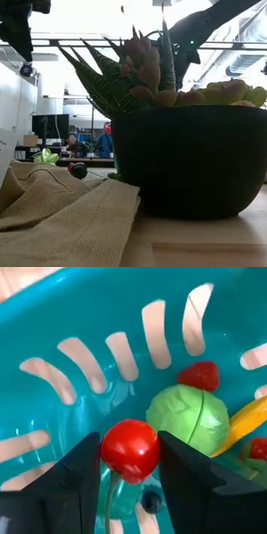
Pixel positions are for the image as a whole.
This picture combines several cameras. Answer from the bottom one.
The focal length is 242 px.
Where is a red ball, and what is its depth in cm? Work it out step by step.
Position in the image: (129, 448)
Endpoints: (111, 428), (153, 470)
Size in pixels = sqrt((153 - 111)^2 + (470 - 428)^2) = 59 px
Actual size: about 2.3 cm
Depth = focal length * actual size / size in pixels = 242 * 2.3 / 59 = 9.4 cm
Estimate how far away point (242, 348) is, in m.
0.17
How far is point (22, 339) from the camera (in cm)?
11.5
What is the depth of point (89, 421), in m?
0.19
